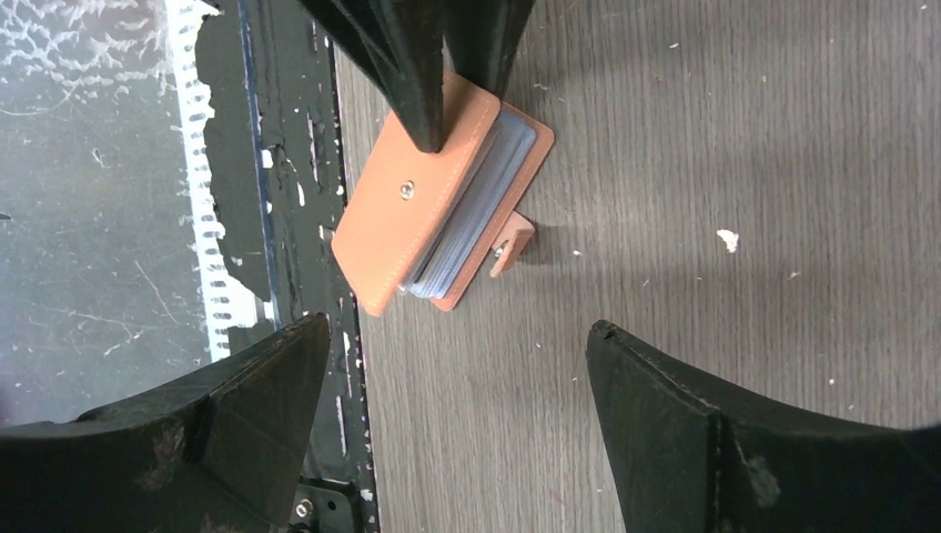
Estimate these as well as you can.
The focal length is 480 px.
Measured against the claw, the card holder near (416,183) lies left.
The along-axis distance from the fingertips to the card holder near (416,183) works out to 7.5 centimetres.
